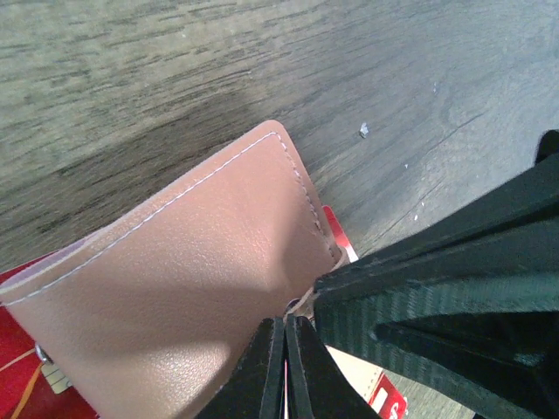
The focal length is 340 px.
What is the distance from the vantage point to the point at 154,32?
8.8cm

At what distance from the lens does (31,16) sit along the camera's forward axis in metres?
0.07

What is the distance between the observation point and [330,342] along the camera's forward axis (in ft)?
0.30

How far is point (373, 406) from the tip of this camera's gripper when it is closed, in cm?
9.4

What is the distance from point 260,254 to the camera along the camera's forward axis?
8.9cm

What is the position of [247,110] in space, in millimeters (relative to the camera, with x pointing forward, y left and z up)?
(107, 11, 32)

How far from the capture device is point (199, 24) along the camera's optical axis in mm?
96

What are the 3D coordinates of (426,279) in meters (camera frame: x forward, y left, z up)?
(0.075, -0.032, -0.015)

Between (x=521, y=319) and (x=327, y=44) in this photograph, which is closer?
(x=521, y=319)

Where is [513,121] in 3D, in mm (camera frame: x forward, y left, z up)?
(244, -166, 66)

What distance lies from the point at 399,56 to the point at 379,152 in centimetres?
4.6

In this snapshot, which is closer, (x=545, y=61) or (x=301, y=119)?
(x=301, y=119)

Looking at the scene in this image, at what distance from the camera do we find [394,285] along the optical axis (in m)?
0.08

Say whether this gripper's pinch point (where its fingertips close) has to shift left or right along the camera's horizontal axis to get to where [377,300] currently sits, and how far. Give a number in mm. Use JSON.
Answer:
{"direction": "right", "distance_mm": 22}

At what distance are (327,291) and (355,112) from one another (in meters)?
0.08

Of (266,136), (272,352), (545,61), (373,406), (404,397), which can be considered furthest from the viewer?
(545,61)

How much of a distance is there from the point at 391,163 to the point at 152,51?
0.11 meters

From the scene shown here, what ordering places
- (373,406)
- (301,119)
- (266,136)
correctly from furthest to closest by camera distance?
(373,406) > (301,119) > (266,136)

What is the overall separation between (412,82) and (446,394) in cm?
13.4

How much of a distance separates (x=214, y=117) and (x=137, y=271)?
5.0cm

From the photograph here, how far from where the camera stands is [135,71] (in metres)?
0.09

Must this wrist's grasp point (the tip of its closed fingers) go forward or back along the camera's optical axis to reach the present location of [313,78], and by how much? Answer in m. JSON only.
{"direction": "forward", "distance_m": 0.028}

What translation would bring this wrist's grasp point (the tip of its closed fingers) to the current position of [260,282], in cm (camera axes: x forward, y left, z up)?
(-0.6, 0.6, 1.6)

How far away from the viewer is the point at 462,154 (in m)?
0.20

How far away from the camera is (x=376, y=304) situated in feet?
0.27

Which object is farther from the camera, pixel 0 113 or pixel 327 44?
pixel 327 44

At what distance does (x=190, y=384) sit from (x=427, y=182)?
0.15 metres
